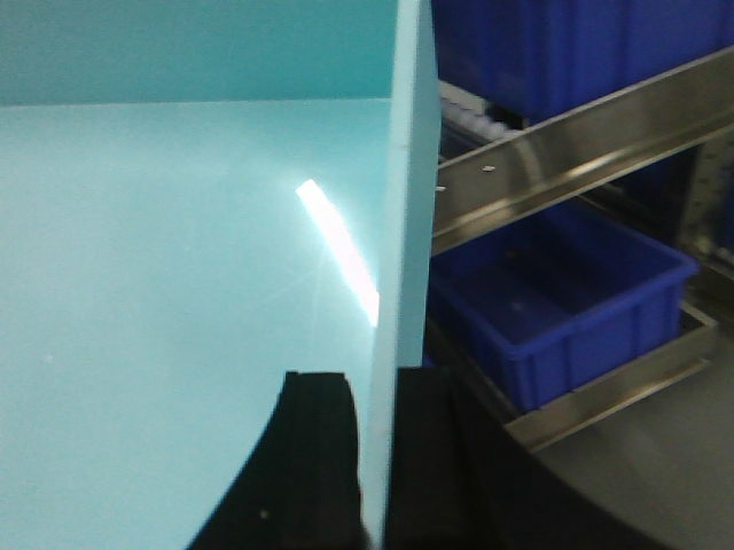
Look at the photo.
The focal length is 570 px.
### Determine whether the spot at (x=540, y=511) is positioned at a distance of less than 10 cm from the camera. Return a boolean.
true

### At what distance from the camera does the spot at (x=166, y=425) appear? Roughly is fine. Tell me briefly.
The depth is 20 cm.

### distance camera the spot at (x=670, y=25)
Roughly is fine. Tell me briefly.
Estimated at 58 cm.

